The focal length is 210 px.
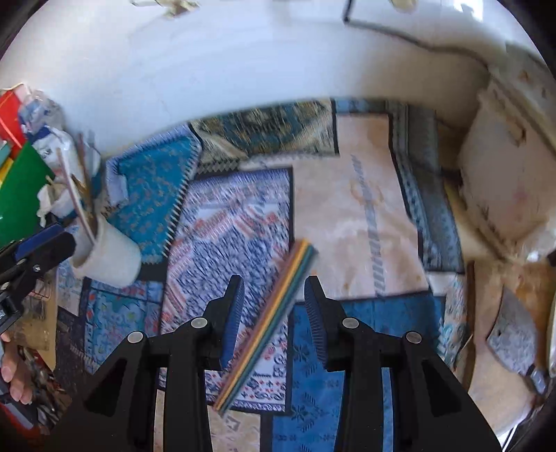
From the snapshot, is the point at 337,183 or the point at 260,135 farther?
the point at 260,135

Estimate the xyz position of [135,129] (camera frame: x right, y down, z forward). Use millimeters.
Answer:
(-278, -205, 339)

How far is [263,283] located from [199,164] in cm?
23.9

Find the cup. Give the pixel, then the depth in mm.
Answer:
(111, 261), 225 mm

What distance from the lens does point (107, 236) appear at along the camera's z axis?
217mm

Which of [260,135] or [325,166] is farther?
[260,135]

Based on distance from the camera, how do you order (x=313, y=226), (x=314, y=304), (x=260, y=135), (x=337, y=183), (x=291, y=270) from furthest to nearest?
(x=260, y=135)
(x=337, y=183)
(x=313, y=226)
(x=291, y=270)
(x=314, y=304)

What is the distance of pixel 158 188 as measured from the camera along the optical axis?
347mm

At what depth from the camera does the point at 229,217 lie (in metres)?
0.291

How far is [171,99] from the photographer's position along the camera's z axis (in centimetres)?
28.8

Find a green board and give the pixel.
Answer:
(17, 194)

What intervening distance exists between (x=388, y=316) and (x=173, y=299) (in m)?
0.265

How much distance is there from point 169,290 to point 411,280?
0.307 meters

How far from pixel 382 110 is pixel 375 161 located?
86 millimetres

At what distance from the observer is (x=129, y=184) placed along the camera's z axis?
375mm

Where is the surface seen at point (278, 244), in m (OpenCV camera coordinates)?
(0.008, 0.018, 0.260)

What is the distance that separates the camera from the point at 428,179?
0.875 ft

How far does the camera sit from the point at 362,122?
0.290 meters

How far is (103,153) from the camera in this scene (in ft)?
1.281
